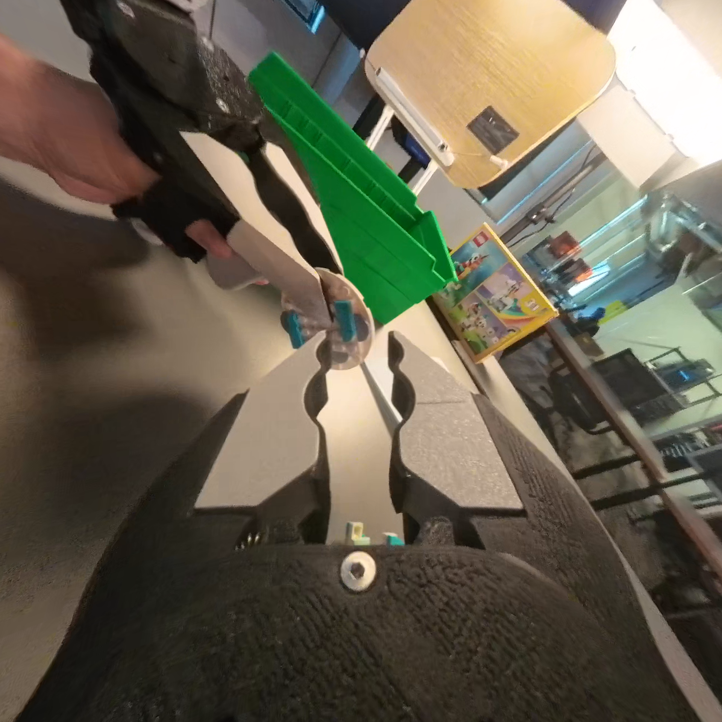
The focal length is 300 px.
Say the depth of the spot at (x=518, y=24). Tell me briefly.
The camera is 17.1 inches from the spot at (x=518, y=24).

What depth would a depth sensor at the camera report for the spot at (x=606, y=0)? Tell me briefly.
The depth is 51.0 inches.

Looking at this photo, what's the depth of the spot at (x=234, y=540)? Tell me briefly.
Estimated at 2.3 inches.

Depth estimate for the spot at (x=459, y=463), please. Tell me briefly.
It's roughly 2.9 inches from the lens.

